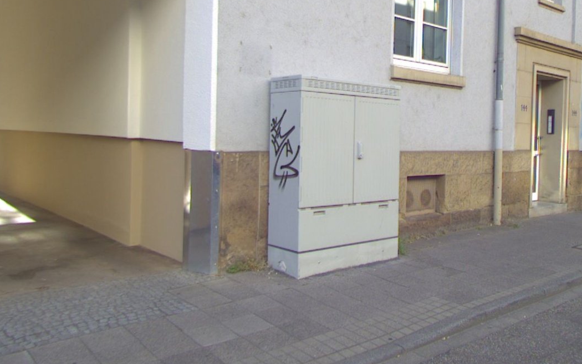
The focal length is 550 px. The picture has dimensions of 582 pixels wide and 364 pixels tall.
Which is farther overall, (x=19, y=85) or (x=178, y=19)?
(x=19, y=85)

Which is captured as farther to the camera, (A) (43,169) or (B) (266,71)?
(A) (43,169)

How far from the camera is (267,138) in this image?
558cm

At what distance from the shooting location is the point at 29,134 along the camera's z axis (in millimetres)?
9980

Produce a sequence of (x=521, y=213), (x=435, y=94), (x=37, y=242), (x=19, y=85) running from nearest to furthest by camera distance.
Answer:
(x=37, y=242) → (x=435, y=94) → (x=521, y=213) → (x=19, y=85)

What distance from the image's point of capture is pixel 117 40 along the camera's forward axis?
6569 mm

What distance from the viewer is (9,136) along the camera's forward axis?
11.1m

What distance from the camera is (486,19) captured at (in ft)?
25.3

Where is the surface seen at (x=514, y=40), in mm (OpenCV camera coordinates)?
(3496, -2126, 8197)

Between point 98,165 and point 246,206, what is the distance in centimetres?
284

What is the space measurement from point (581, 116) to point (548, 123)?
671 millimetres

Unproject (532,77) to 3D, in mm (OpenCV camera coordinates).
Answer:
(3974, -1630, 8615)

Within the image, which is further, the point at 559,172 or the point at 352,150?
the point at 559,172

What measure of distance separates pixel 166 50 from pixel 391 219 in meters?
2.95

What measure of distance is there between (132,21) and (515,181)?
19.8 feet

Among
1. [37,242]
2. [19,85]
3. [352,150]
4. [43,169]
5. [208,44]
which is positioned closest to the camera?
[208,44]

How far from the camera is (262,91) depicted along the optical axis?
549cm

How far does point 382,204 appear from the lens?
5834 mm

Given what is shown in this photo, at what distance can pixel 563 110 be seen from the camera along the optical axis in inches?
375

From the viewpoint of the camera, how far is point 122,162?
6.76 meters

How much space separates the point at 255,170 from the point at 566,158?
674cm

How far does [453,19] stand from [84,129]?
5.23 m

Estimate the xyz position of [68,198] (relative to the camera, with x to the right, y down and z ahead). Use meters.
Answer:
(-3.19, 0.21, 8.39)
